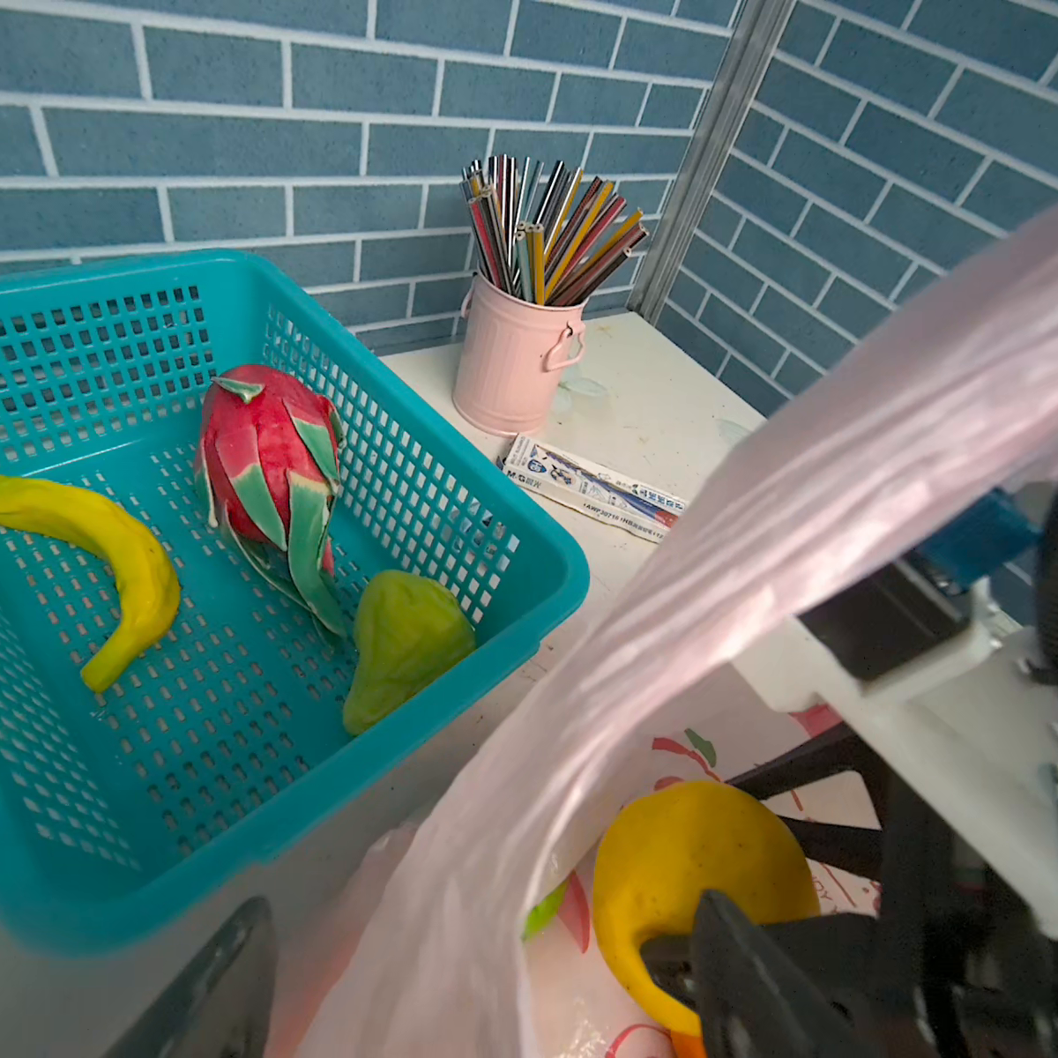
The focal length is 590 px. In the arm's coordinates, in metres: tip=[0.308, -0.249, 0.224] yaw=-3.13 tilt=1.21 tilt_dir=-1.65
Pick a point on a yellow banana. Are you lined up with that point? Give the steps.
Yellow banana: at (139, 569)
Spot straight below the gripper: below the image
Offset right in the image: about -0.148 m
Offset up in the image: about 0.202 m
Image right, in the arm's axes = (cos(yaw), sin(yaw)) = (cos(-3.13), sin(-3.13)) = (-1.000, -0.012)
Image up, in the arm's axes = (-sin(yaw), cos(yaw)) = (0.012, -1.000)
Move = offset right * image right + offset up * image up = -0.148 * (-1.000, -0.012) + 0.202 * (0.012, -1.000) = (0.150, -0.200) m
New position = tip + move = (0.308, -0.249) + (0.150, -0.200) = (0.458, -0.449) m
Distance to move = sqrt(0.150^2 + (-0.200)^2) = 0.250 m
Lined up (within 0.02 m)? 0.250 >= 0.02, so no
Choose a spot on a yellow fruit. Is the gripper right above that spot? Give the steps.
Yellow fruit: at (681, 852)
Spot straight below the gripper: below the image
Offset right in the image: about 0.085 m
Offset up in the image: about 0.040 m
Image right, in the arm's axes = (cos(yaw), sin(yaw)) = (cos(-3.13), sin(-3.13)) = (-1.000, -0.012)
Image up, in the arm's axes = (-sin(yaw), cos(yaw)) = (0.012, -1.000)
Move = offset right * image right + offset up * image up = 0.085 * (-1.000, -0.012) + 0.040 * (0.012, -1.000) = (-0.085, -0.041) m
New position = tip + move = (0.308, -0.249) + (-0.085, -0.041) = (0.223, -0.290) m
Distance to move = sqrt((-0.085)^2 + (-0.041)^2) = 0.094 m
Lined up (within 0.02 m)? 0.094 >= 0.02, so no
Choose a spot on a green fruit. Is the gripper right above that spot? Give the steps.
Green fruit: at (401, 642)
Spot straight below the gripper: below the image
Offset right in the image: about -0.002 m
Offset up in the image: about 0.152 m
Image right, in the arm's axes = (cos(yaw), sin(yaw)) = (cos(-3.13), sin(-3.13)) = (-1.000, -0.012)
Image up, in the arm's axes = (-sin(yaw), cos(yaw)) = (0.012, -1.000)
Move = offset right * image right + offset up * image up = -0.002 * (-1.000, -0.012) + 0.152 * (0.012, -1.000) = (0.004, -0.152) m
New position = tip + move = (0.308, -0.249) + (0.004, -0.152) = (0.312, -0.401) m
Distance to move = sqrt(0.004^2 + (-0.152)^2) = 0.152 m
Lined up (within 0.02 m)? 0.152 >= 0.02, so no
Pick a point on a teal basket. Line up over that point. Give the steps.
Teal basket: at (9, 290)
Spot straight below the gripper: below the image
Offset right in the image: about -0.246 m
Offset up in the image: about 0.320 m
Image right, in the arm's axes = (cos(yaw), sin(yaw)) = (cos(-3.13), sin(-3.13)) = (-1.000, -0.012)
Image up, in the arm's axes = (-sin(yaw), cos(yaw)) = (0.012, -1.000)
Move = offset right * image right + offset up * image up = -0.246 * (-1.000, -0.012) + 0.320 * (0.012, -1.000) = (0.250, -0.317) m
New position = tip + move = (0.308, -0.249) + (0.250, -0.317) = (0.558, -0.566) m
Distance to move = sqrt(0.250^2 + (-0.317)^2) = 0.404 m
Already lined up (within 0.02 m)? 0.404 >= 0.02, so no
